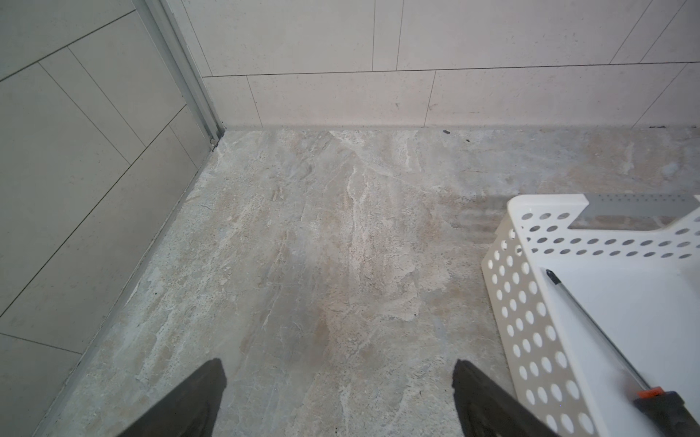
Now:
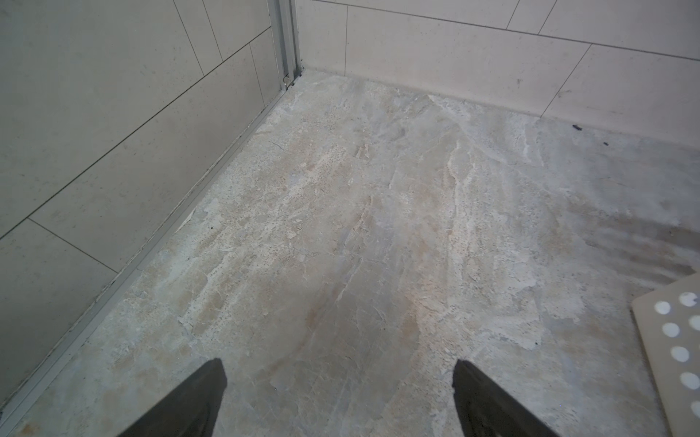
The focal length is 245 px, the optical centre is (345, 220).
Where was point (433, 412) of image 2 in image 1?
[341, 389]
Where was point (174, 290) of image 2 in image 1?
[129, 355]
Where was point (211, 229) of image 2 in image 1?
[155, 295]
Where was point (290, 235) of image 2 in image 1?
[222, 282]
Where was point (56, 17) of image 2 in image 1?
out of view
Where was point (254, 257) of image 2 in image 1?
[194, 308]
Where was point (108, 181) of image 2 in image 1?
[57, 279]
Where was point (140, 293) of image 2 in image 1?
[100, 366]
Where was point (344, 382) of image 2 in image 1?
[273, 386]
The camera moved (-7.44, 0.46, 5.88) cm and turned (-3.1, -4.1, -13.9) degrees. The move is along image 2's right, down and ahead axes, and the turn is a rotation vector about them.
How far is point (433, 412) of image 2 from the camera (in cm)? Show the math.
Match in image 1: (341, 389)
Lens distortion: small, but non-square pixels can throw off triangulation
Estimated depth ≈ 15.3 cm
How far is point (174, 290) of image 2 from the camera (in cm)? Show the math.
Match in image 1: (129, 355)
Lens distortion: small, but non-square pixels can throw off triangulation
Estimated depth ≈ 19.2 cm
